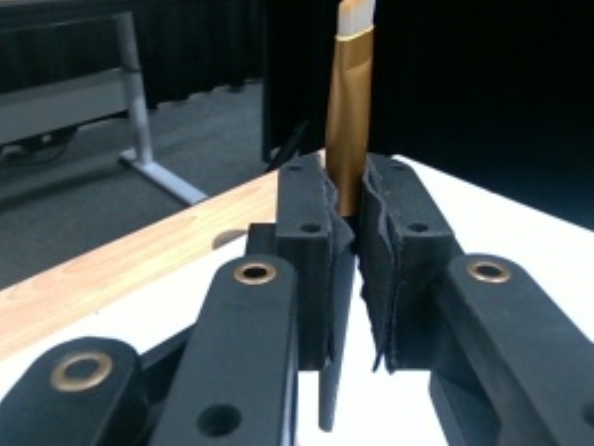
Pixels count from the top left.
(1) What is the distance between the camera and the brush located at [349, 92]?
Solution: 105 mm
(2) For pixel [37, 349] and pixel [549, 326], whose distance to the camera is larger?
Solution: pixel [37, 349]
(3) What's the camera depth reading for pixel [146, 274]?
Solution: 445 mm
(4) which is deeper pixel [162, 294] or pixel [53, 233]
Solution: pixel [53, 233]
(5) Let me know the depth of pixel [308, 303].
Solution: 87 mm
